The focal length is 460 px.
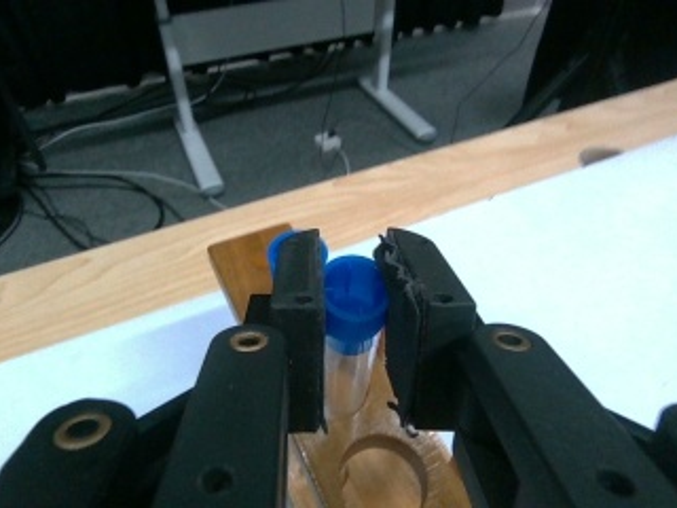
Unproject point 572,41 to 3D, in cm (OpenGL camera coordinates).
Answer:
(65.4, 59.8, -132.9)

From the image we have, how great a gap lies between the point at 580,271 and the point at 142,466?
294mm

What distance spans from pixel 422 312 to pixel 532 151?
1.316 feet

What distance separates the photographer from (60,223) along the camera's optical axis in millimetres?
1252

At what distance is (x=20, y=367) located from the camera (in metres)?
0.23

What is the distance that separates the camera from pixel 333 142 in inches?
59.81

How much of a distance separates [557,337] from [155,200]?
1283 millimetres

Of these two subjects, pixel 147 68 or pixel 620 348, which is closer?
pixel 620 348

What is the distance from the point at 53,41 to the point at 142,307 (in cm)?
179.4

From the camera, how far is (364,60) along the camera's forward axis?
2085mm

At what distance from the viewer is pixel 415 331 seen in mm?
78

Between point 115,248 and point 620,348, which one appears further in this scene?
point 115,248

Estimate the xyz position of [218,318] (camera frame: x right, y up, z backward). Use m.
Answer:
(-0.069, -0.037, -0.261)

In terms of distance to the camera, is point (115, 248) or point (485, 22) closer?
point (115, 248)

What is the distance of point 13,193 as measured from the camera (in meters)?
1.24

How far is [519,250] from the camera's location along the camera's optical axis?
1.004 ft

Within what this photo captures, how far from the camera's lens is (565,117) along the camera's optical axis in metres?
0.48

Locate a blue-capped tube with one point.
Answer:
[352,318]
